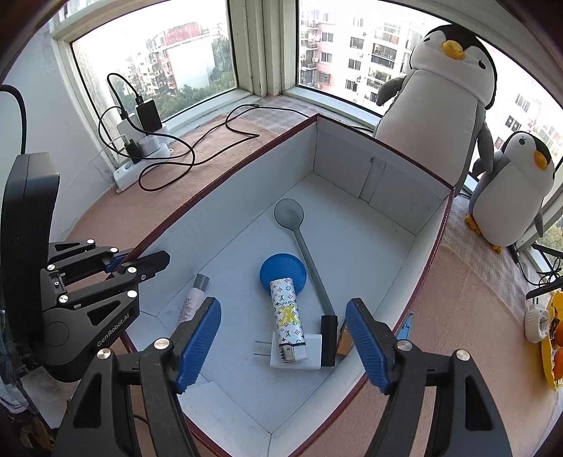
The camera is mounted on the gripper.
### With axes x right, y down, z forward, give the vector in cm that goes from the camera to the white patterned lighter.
[0.5, 7.1, 18.6]

